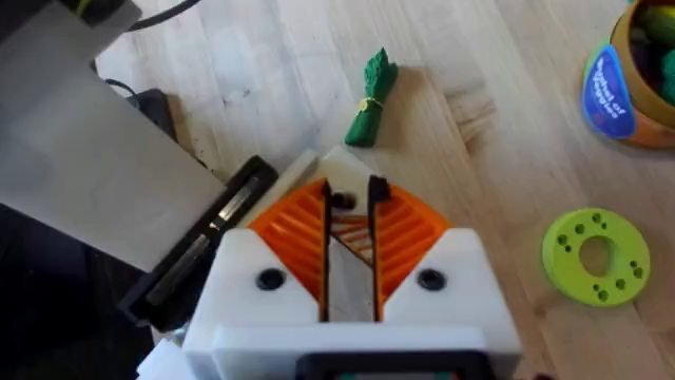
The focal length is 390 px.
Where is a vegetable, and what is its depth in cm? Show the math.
Pixel: (371, 95)
Edge pixels: (356, 146), (386, 53)
Apparent span = √((386 - 356)² + (146 - 53)²) = 98 px
True span ≈ 10.5 cm
Depth = focal length × true span / apparent span = 390 × 10.5 / 98 = 41.8 cm
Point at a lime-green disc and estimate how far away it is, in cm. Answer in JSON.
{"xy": [596, 253], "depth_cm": 37.1}
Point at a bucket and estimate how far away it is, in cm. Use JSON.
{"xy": [633, 73], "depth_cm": 31.1}
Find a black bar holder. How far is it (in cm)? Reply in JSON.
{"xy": [200, 253], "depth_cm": 19.7}
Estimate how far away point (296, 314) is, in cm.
11.0
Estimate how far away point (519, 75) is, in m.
0.426
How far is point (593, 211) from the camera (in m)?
0.368
